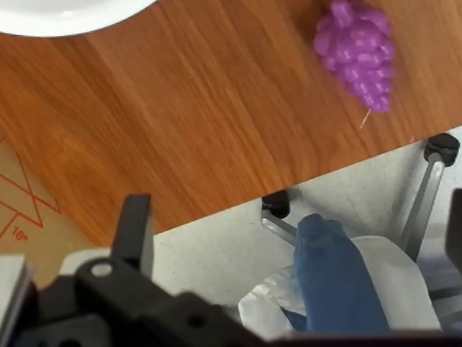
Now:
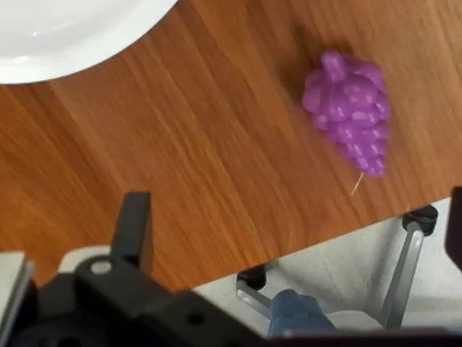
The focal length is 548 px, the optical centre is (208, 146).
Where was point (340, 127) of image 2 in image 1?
[347, 68]
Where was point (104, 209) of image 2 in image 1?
[136, 143]
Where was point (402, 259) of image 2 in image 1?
[422, 189]
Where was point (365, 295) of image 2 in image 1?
[386, 223]
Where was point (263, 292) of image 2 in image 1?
[287, 220]
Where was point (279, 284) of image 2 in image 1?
[303, 212]
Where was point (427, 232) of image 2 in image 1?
[448, 163]
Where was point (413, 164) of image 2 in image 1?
[418, 101]
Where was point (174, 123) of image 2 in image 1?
[197, 66]
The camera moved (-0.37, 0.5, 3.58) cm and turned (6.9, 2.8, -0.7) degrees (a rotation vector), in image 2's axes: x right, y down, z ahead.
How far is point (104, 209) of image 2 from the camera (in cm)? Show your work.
Match in image 1: (136, 143)
Lens distortion: small
With the camera's turn undone = (136, 143) rotated by (-6.9, -2.8, 0.7) degrees = (108, 208)
Parallax in x = 108 − 104 = 4 px, too small to triangulate
Depth ≈ 36.0 cm
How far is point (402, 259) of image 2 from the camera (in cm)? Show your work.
Match in image 1: (422, 189)
Lens distortion: small
With the camera's turn undone = (422, 189) rotated by (-6.9, -2.8, 0.7) degrees = (394, 257)
Parallax in x = 394 − 402 = -8 px, too small to triangulate
Depth ≈ 118.1 cm
